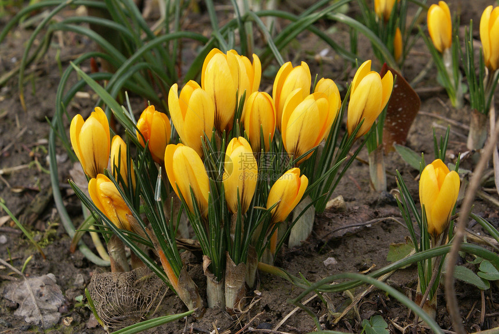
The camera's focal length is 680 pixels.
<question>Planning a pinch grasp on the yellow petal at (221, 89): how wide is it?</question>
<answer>0.6 inches</answer>
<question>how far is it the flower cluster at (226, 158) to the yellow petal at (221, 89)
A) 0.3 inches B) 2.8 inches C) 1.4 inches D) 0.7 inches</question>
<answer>C)</answer>
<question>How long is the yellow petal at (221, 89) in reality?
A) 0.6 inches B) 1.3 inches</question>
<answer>B)</answer>
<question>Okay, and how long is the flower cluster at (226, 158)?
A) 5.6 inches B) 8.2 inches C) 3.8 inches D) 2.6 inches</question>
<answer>A)</answer>
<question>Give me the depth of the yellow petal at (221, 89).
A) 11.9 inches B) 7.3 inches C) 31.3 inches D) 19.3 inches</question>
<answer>A)</answer>
